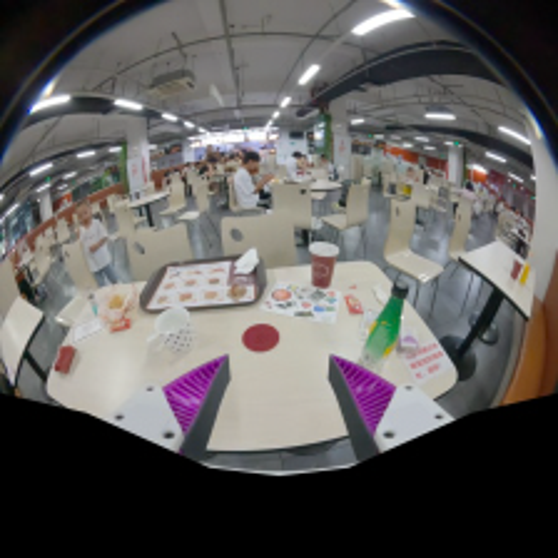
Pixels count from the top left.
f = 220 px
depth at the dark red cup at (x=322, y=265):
0.630 m
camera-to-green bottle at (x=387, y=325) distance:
0.345 m
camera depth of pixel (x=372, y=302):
0.605 m
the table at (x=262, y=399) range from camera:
0.373 m
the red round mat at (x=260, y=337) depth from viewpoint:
0.513 m
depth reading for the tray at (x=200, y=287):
0.684 m
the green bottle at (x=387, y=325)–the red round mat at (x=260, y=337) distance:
0.297 m
